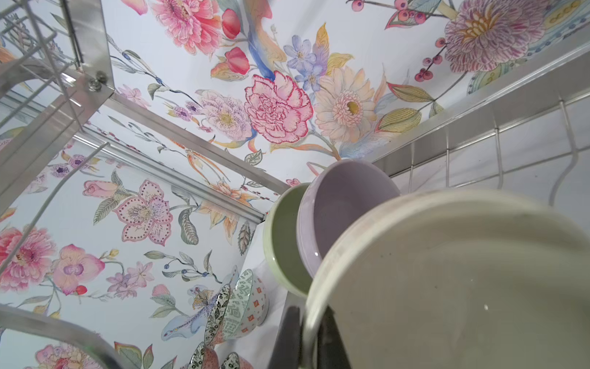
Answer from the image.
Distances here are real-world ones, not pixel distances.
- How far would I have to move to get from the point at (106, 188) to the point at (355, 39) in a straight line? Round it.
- 72 centimetres
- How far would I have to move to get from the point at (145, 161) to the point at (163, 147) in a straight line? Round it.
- 11 centimetres
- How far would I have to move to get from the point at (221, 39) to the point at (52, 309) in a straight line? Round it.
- 67 centimetres
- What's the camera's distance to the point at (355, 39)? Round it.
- 30 centimetres
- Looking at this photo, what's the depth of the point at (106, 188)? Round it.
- 68 centimetres
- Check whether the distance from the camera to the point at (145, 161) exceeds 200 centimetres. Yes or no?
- No
